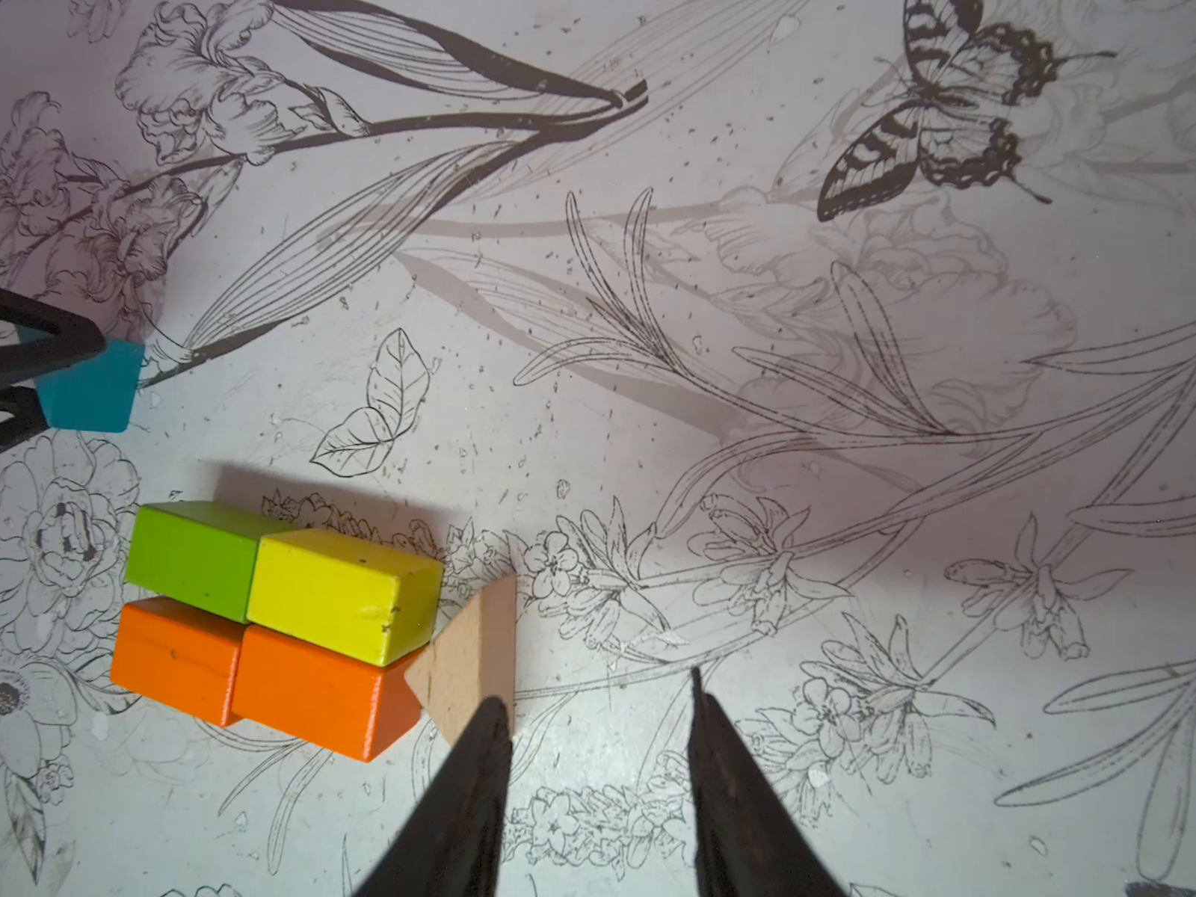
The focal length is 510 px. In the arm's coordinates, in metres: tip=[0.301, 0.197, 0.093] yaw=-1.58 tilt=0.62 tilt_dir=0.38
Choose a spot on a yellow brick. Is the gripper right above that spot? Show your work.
Yellow brick: at (347, 593)
Spot straight below the gripper: (661, 622)
Gap right in the picture ~ -0.103 m
Gap up in the picture ~ 0.008 m
Picture right, in the arm's axes = (cos(yaw), sin(yaw)) = (cos(-1.58), sin(-1.58)) = (-0.009, -1.000)
Picture up, in the arm's axes = (-sin(yaw), cos(yaw)) = (1.000, -0.009)
Move = gap right * picture right + gap up * picture up = -0.103 * (-0.009, -1.000) + 0.008 * (1.000, -0.009) = (0.009, 0.103) m
Target = tip + move = (0.301, 0.197) + (0.009, 0.103) = (0.310, 0.300) m
Length of the move = sqrt(0.009**2 + 0.103**2) = 0.103 m
Lined up (within 0.02 m)? 0.103 >= 0.02, so no
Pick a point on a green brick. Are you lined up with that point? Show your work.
Green brick: at (197, 540)
Spot straight below the gripper: (661, 622)
Gap right in the picture ~ -0.170 m
Gap up in the picture ~ 0.023 m
Picture right, in the arm's axes = (cos(yaw), sin(yaw)) = (cos(-1.58), sin(-1.58)) = (-0.009, -1.000)
Picture up, in the arm's axes = (-sin(yaw), cos(yaw)) = (1.000, -0.009)
Move = gap right * picture right + gap up * picture up = -0.170 * (-0.009, -1.000) + 0.023 * (1.000, -0.009) = (0.025, 0.170) m
Target = tip + move = (0.301, 0.197) + (0.025, 0.170) = (0.326, 0.367) m
Length of the move = sqrt(0.025**2 + 0.170**2) = 0.172 m
Lined up (within 0.02 m)? 0.172 >= 0.02, so no
